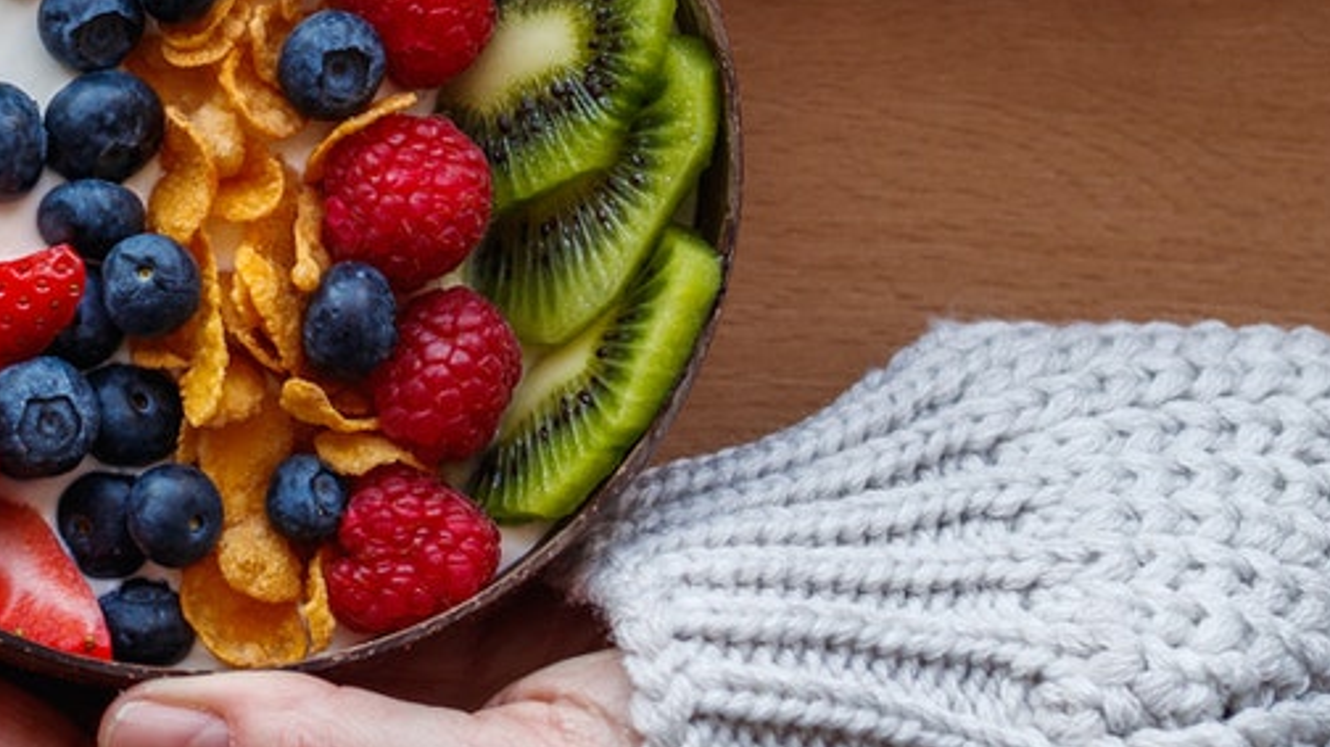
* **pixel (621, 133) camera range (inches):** 16.0
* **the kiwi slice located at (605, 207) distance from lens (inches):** 16.1
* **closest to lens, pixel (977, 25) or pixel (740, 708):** pixel (740, 708)
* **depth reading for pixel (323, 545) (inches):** 15.7
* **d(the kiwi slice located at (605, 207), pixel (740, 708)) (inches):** 2.6
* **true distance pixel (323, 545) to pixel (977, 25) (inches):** 5.3
